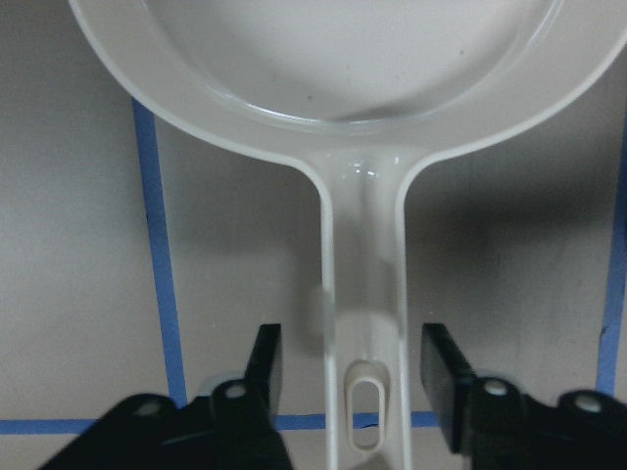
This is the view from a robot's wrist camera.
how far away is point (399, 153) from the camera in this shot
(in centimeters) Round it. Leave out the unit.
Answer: 16
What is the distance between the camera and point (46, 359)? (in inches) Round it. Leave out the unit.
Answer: 10
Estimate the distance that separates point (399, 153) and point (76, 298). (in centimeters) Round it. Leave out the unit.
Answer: 19
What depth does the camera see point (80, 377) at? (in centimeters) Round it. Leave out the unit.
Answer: 26
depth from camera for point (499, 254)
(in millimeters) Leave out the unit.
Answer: 237
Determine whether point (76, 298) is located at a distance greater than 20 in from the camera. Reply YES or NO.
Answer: NO
